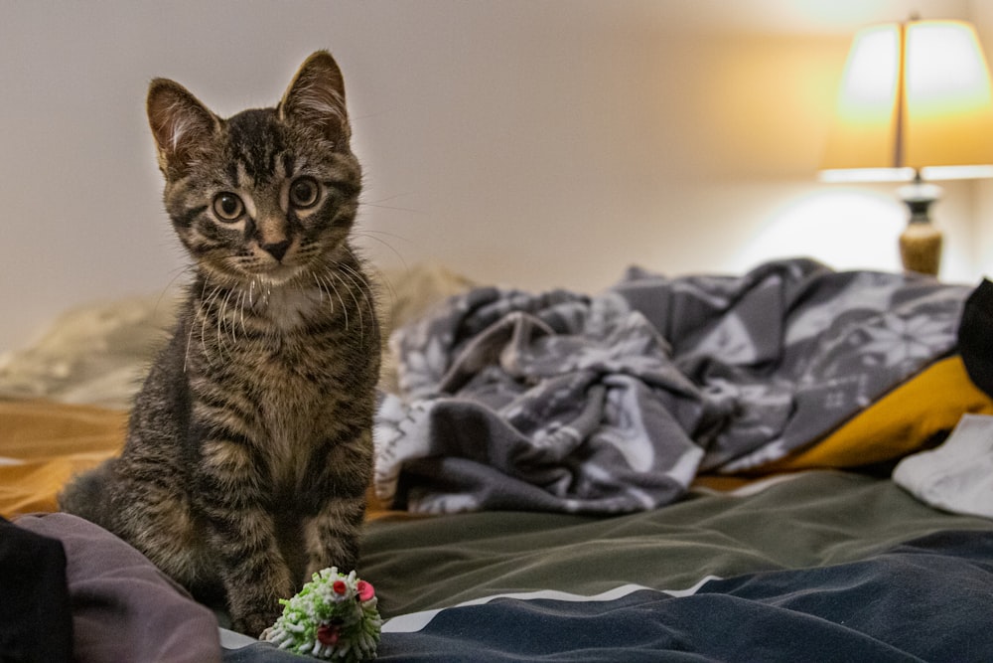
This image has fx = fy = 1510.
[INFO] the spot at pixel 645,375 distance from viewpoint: 916 millimeters.
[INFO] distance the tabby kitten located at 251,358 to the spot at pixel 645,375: 313 millimeters.
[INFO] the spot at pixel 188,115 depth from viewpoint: 666 millimeters.
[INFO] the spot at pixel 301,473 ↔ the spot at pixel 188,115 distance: 170 millimeters.
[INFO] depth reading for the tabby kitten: 676 millimeters.
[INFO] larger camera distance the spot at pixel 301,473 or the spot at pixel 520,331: The spot at pixel 520,331.
